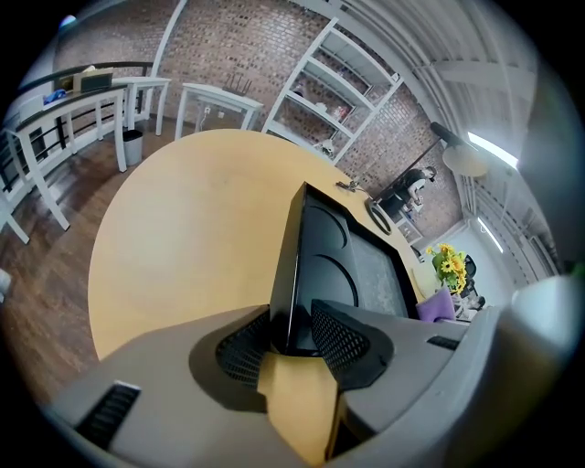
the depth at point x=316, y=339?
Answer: 3.6 inches
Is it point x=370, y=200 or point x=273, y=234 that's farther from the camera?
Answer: point x=370, y=200
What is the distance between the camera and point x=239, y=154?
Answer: 10.8 inches
